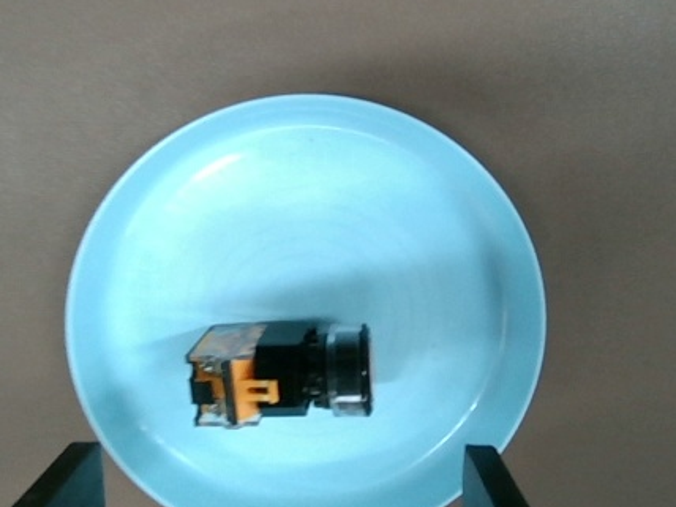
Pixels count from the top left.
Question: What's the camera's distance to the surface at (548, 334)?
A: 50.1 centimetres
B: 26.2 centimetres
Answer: B: 26.2 centimetres

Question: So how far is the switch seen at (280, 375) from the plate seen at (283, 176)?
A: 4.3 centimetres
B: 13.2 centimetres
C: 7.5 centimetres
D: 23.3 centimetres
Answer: C: 7.5 centimetres

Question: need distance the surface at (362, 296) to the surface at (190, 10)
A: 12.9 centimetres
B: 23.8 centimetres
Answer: A: 12.9 centimetres

